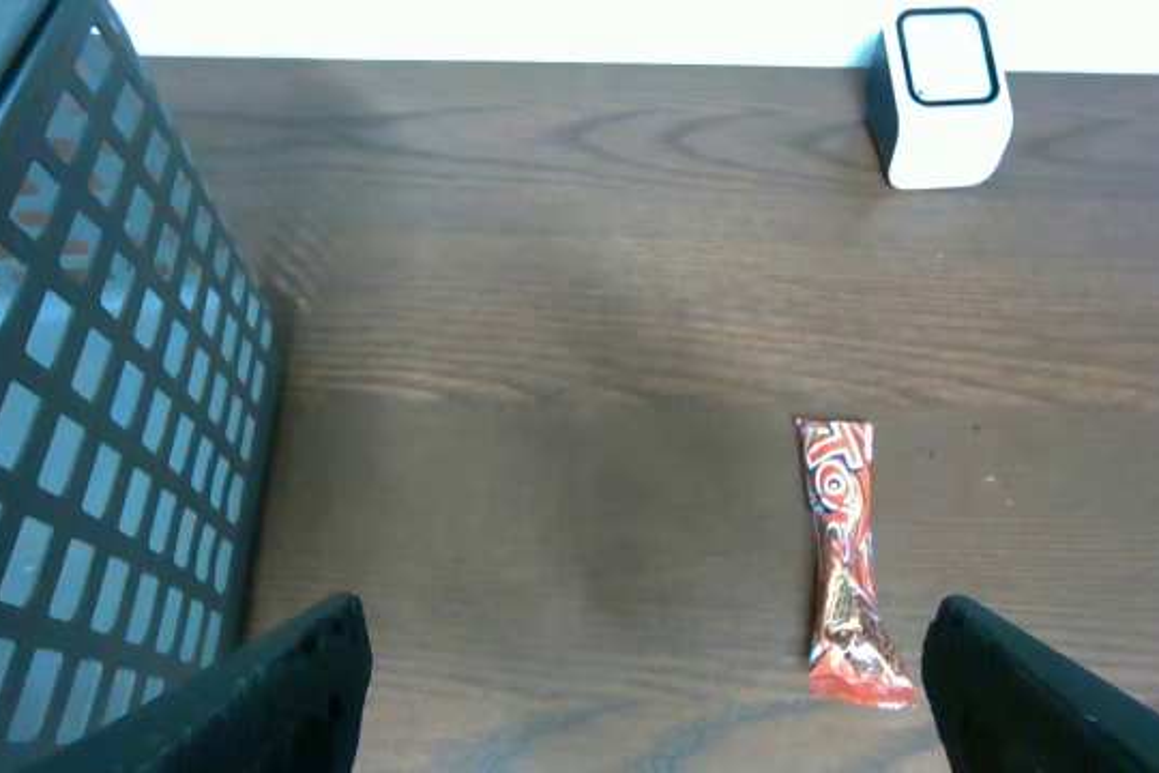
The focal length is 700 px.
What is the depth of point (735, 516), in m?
0.422
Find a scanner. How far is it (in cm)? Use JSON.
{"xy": [943, 97], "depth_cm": 51.2}
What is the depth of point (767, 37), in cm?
61.2
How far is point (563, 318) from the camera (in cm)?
49.0
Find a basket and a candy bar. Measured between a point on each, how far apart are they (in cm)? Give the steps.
Basket: pixel (80, 368), depth ≈ 25.0 cm
Candy bar: pixel (842, 563), depth ≈ 38.3 cm
Offset in the image plane ≈ 33.0 cm
Depth offset = 38.3 − 25.0 = 13.3 cm
Total distance = √(offset in the image plane² + depth offset²) = √(33.0² + 13.3²) = 35.6 cm
